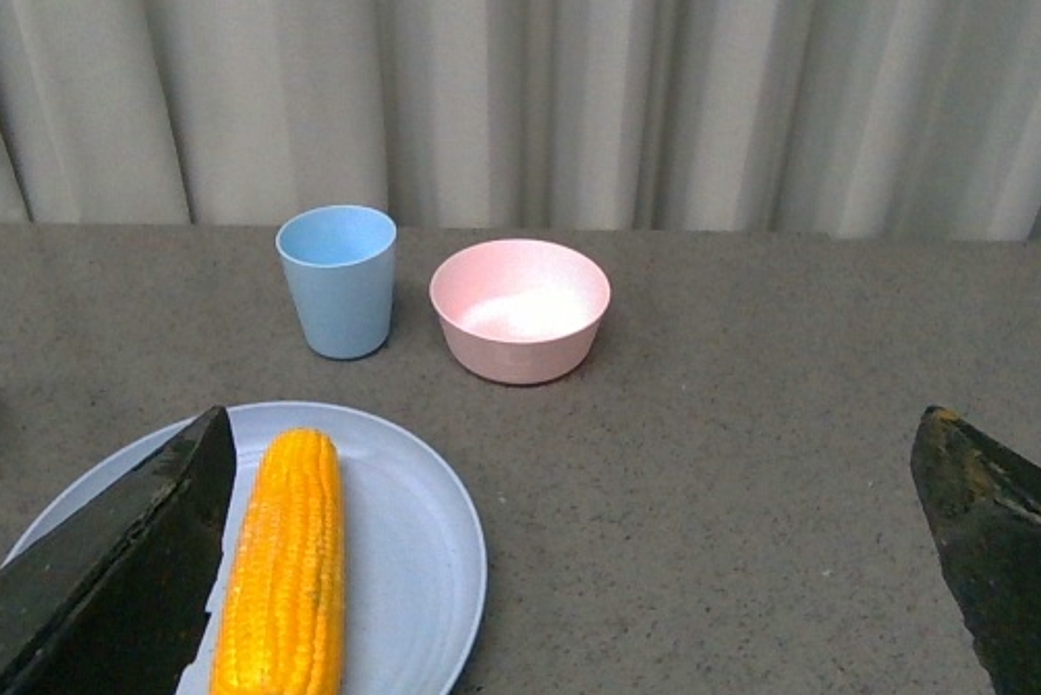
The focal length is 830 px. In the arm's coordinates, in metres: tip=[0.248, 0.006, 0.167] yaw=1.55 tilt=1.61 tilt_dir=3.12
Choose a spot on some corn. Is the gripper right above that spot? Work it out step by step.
Corn: pixel (276, 662)
Spot straight below the gripper: below the picture
Error right in the picture ≈ -0.094 m
Error up in the picture ≈ 0.126 m
Picture right, in the arm's axes = (cos(yaw), sin(yaw)) = (cos(1.55), sin(1.55)) = (0.021, 1.000)
Picture up, in the arm's axes = (-sin(yaw), cos(yaw)) = (-1.000, 0.021)
Move = error right × picture right + error up × picture up = -0.094 × (0.021, 1.000) + 0.126 × (-1.000, 0.021) = (-0.128, -0.091) m
New position = tip + move = (0.248, 0.006) + (-0.128, -0.091) = (0.120, -0.085) m
Length of the move = √((-0.128)² + (-0.091)²) = 0.157 m
Lined up (within 0.02 m)? 0.157 ≥ 0.02, so no
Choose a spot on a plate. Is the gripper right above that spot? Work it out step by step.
Plate: pixel (415, 544)
Spot straight below the gripper: below the picture
Error right in the picture ≈ -0.050 m
Error up in the picture ≈ 0.217 m
Picture right, in the arm's axes = (cos(yaw), sin(yaw)) = (cos(1.55), sin(1.55)) = (0.021, 1.000)
Picture up, in the arm's axes = (-sin(yaw), cos(yaw)) = (-1.000, 0.021)
Move = error right × picture right + error up × picture up = -0.050 × (0.021, 1.000) + 0.217 × (-1.000, 0.021) = (-0.218, -0.045) m
New position = tip + move = (0.248, 0.006) + (-0.218, -0.045) = (0.030, -0.039) m
Length of the move = √((-0.218)² + (-0.045)²) = 0.223 m
Lined up (within 0.02 m)? 0.223 ≥ 0.02, so no
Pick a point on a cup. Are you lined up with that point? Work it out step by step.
Cup: pixel (318, 268)
Spot straight below the gripper: below the picture
Error right in the picture ≈ -0.116 m
Error up in the picture ≈ 0.362 m
Picture right, in the arm's axes = (cos(yaw), sin(yaw)) = (cos(1.55), sin(1.55)) = (0.021, 1.000)
Picture up, in the arm's axes = (-sin(yaw), cos(yaw)) = (-1.000, 0.021)
Move = error right × picture right + error up × picture up = -0.116 × (0.021, 1.000) + 0.362 × (-1.000, 0.021) = (-0.364, -0.108) m
New position = tip + move = (0.248, 0.006) + (-0.364, -0.108) = (-0.116, -0.102) m
Length of the move = √((-0.364)² + (-0.108)²) = 0.380 m
Lined up (within 0.02 m)? 0.380 ≥ 0.02, so no
